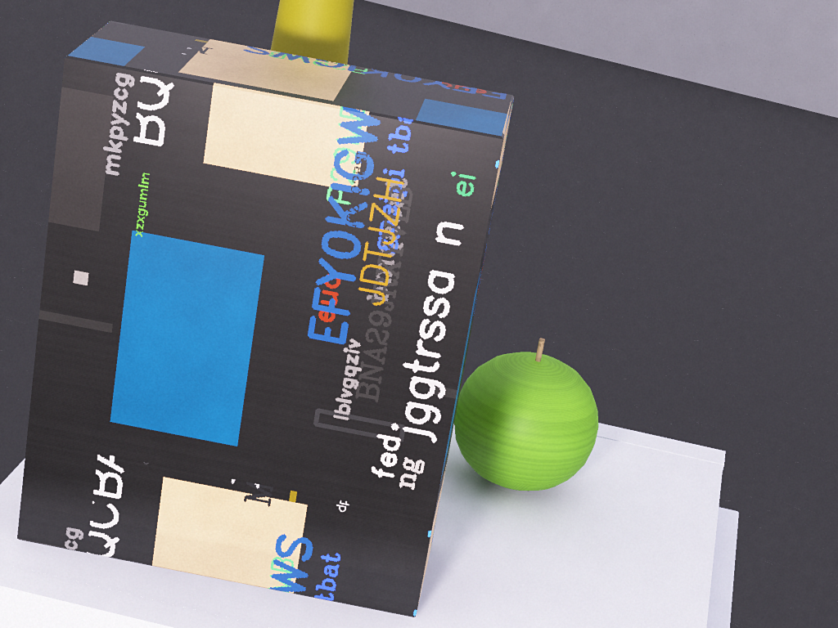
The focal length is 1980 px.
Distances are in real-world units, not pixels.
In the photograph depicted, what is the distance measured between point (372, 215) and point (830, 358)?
2.214 metres

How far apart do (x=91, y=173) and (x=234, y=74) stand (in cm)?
6.3

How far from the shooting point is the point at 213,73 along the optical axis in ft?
2.317

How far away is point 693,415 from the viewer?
2552 millimetres

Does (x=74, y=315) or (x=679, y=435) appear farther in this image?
(x=679, y=435)

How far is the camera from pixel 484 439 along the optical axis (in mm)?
852

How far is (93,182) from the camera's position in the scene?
71.1 cm

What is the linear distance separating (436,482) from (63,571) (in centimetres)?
14.6

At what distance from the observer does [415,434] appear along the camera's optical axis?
2.400 feet

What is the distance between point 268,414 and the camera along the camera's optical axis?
735mm

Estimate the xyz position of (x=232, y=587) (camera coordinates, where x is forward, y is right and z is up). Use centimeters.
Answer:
(75.8, -7.2, -10.5)

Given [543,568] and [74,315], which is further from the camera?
[543,568]

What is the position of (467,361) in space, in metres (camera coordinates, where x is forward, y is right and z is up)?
(2.599, 0.064, -0.063)

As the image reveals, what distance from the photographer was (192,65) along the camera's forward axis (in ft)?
2.336

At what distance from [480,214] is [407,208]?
0.085ft

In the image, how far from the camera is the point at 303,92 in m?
0.701

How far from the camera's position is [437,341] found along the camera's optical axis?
0.718m

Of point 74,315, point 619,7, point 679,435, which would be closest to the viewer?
point 74,315

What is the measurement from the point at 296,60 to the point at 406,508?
173mm

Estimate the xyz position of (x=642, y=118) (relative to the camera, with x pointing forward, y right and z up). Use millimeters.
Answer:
(3946, 446, 391)

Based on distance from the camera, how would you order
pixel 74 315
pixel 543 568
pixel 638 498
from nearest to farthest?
pixel 74 315 < pixel 543 568 < pixel 638 498

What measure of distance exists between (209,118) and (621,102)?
3.393 meters

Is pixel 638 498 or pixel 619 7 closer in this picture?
pixel 638 498
